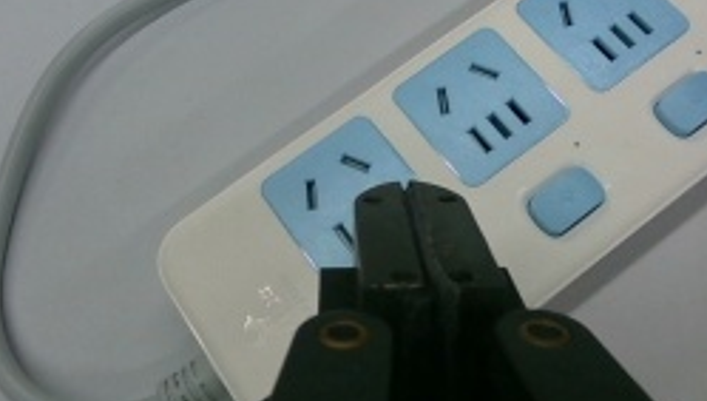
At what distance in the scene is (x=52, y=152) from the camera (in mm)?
200

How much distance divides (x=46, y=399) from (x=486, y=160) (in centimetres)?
13.3

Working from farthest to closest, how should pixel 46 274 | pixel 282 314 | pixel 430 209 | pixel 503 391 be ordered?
pixel 46 274, pixel 282 314, pixel 430 209, pixel 503 391

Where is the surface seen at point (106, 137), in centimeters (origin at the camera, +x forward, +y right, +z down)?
(20.0, -8.0, -2.0)

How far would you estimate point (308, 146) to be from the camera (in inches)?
6.35

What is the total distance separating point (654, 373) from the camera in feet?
0.545

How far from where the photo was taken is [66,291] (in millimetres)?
186

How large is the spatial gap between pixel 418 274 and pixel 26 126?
16.5cm

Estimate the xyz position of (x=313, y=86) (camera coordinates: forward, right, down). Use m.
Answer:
(0.200, -0.013, -0.037)

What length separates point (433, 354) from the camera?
0.266 feet

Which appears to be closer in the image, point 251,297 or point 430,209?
point 430,209

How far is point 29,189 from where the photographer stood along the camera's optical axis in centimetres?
19.7

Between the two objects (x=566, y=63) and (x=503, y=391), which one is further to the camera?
(x=566, y=63)

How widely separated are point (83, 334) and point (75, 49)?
93 mm

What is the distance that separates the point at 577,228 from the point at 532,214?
11mm

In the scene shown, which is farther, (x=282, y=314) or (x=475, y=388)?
(x=282, y=314)

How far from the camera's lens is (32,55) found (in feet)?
0.697

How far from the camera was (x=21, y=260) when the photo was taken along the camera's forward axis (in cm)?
19.0

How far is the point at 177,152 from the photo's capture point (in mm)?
197

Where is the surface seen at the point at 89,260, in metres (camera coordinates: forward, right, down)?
(0.188, -0.081, 0.018)

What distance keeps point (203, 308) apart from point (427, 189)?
0.210 feet

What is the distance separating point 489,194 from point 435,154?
0.055 ft

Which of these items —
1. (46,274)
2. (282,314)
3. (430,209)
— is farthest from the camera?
(46,274)
